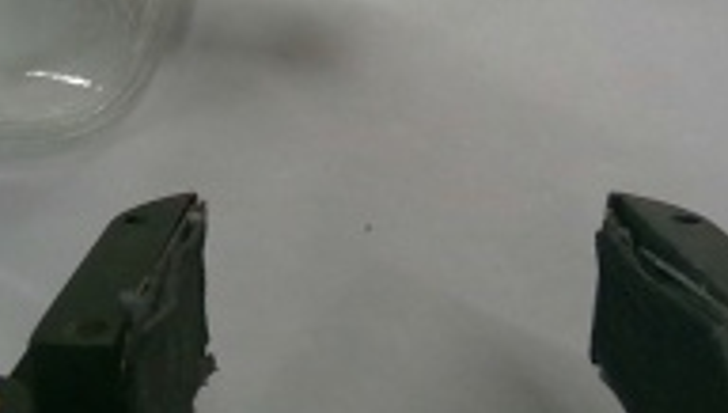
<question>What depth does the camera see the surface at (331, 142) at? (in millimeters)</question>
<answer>Looks like 146 mm.</answer>
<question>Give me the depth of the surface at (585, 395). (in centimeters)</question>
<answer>Somewhere near 12.1 cm.</answer>
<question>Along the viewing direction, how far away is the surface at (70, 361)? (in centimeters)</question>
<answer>Roughly 6.6 cm from the viewpoint.</answer>
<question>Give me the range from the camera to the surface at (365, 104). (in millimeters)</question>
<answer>Roughly 150 mm.</answer>
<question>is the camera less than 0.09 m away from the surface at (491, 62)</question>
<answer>no</answer>
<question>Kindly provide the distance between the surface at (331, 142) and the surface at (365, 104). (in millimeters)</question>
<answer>approx 10 mm</answer>
